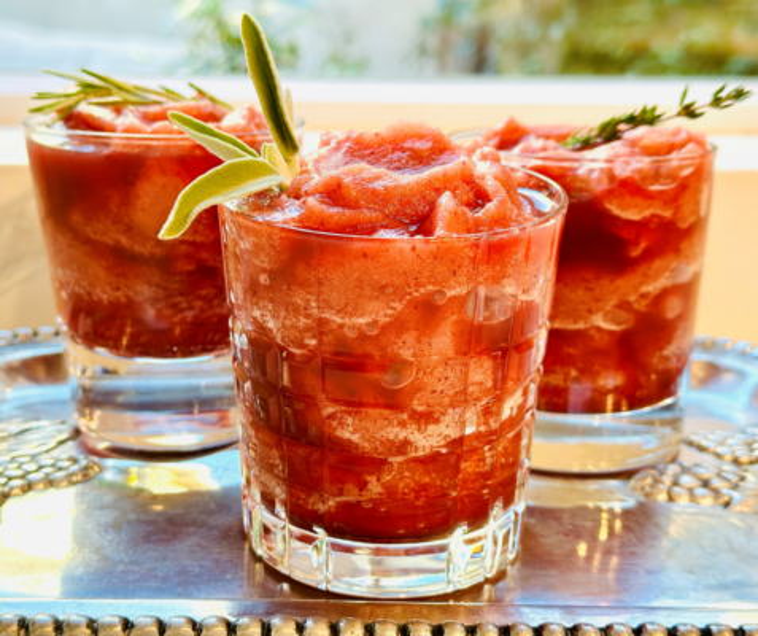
Operator: What is the true length of the glass base @ x=383, y=557, not its size in pixels in m?
Robot: 0.066 m
Operator: I'd like to know the width of the short glass @ x=388, y=396. Measure in m.
Robot: 0.087 m
Operator: How far into the scene is the glass base @ x=383, y=557, counting from the camera in m?
Robot: 0.352 m
Operator: How long do you think the glass rim @ x=496, y=232 is in m?
Robot: 0.087 m
